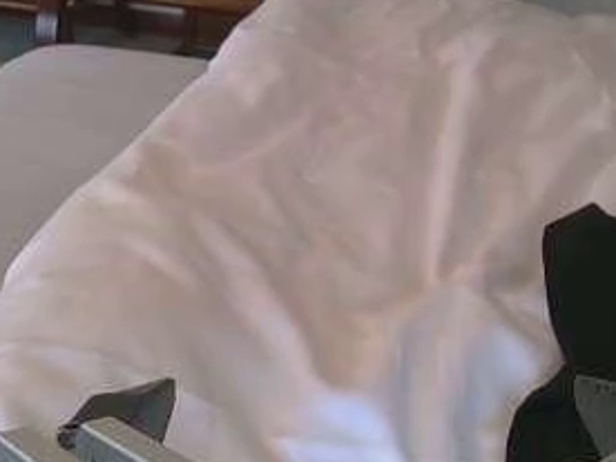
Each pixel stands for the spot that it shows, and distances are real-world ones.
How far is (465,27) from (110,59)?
0.690 meters

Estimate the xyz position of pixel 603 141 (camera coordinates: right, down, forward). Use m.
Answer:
(0.300, -0.091, 0.883)

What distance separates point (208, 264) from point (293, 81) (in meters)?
0.442

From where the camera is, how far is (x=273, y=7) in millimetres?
1324

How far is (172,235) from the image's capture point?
55.2 cm

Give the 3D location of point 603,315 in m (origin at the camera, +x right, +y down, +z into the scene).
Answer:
(0.178, 0.051, 0.529)

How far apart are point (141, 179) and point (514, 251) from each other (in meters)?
0.276

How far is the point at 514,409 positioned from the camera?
468 millimetres

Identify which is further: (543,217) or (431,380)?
(543,217)

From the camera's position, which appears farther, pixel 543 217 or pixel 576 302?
pixel 543 217

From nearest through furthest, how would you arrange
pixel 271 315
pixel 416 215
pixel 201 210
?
pixel 271 315, pixel 201 210, pixel 416 215

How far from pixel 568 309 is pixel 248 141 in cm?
32.8

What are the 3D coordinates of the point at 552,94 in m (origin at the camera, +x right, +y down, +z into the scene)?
(0.288, -0.161, 1.027)

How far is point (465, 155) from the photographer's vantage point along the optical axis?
814 mm

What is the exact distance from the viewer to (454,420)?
0.452 meters

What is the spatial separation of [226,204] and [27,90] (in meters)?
0.908

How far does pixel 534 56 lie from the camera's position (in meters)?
1.171

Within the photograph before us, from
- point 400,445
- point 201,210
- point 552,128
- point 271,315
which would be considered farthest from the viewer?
point 552,128

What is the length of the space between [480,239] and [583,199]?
135 millimetres

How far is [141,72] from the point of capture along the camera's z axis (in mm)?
1578

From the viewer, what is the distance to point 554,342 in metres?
0.518

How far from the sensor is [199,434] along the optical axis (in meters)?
0.412
